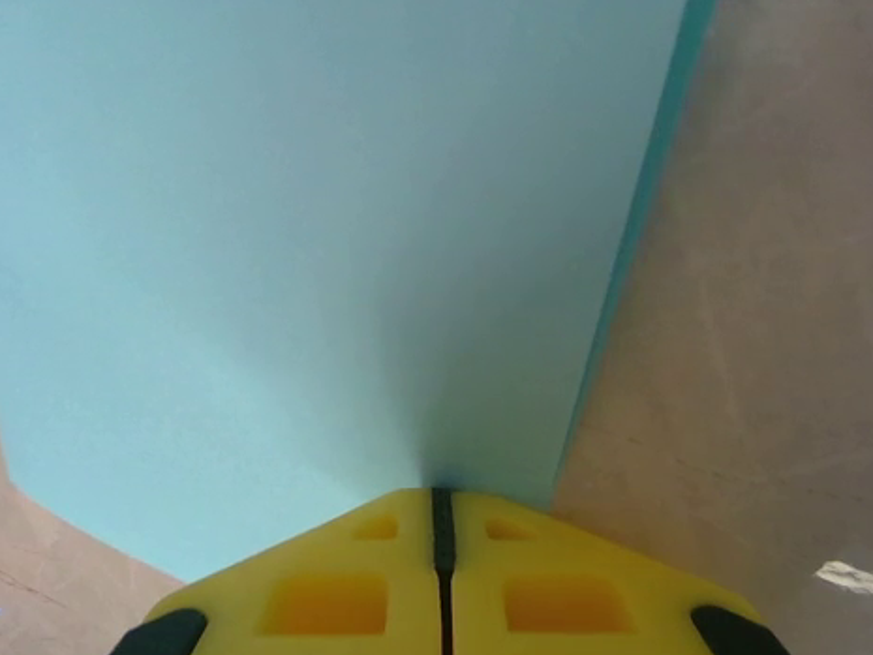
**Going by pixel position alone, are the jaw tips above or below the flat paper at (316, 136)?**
Below.

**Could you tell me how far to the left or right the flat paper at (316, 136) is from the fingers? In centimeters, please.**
Left by 1.3 cm.

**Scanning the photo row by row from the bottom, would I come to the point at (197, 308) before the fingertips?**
No.

